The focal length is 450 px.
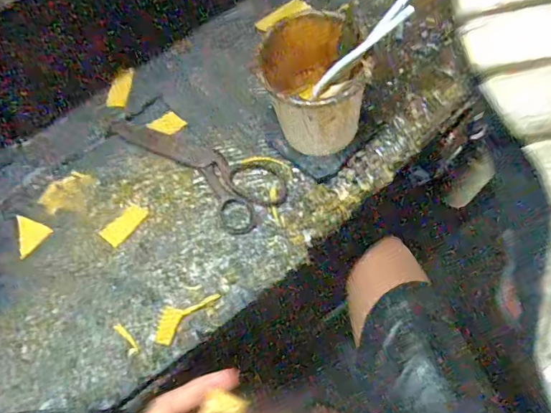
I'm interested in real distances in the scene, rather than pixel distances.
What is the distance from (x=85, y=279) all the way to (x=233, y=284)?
13.7cm

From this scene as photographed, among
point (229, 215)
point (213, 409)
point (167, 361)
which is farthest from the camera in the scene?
point (229, 215)

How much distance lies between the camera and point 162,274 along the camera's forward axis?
0.428m

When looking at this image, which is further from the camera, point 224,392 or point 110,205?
point 110,205

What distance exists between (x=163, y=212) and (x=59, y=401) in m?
0.180

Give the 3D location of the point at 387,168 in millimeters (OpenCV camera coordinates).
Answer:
(113, -39, 447)

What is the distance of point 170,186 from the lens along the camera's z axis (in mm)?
465

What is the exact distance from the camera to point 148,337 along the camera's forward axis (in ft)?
1.332

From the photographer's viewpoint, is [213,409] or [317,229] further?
[317,229]

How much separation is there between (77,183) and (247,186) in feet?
0.563

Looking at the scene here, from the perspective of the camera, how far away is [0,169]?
474mm

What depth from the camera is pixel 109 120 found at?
49.6cm

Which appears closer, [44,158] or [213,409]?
[213,409]

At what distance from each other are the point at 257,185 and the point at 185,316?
0.456 feet

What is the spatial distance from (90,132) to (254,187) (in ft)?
0.603

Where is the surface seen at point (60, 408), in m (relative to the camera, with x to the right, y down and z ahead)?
(-0.175, 0.166, 0.393)

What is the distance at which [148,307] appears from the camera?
0.416 metres

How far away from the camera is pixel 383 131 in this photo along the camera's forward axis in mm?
455

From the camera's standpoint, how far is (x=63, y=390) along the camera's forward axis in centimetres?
39.8

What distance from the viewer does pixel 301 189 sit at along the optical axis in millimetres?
443

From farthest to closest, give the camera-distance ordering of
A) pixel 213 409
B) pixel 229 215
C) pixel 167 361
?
1. pixel 229 215
2. pixel 167 361
3. pixel 213 409

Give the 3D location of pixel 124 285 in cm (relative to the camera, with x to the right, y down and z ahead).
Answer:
(-13.5, 7.1, 42.8)
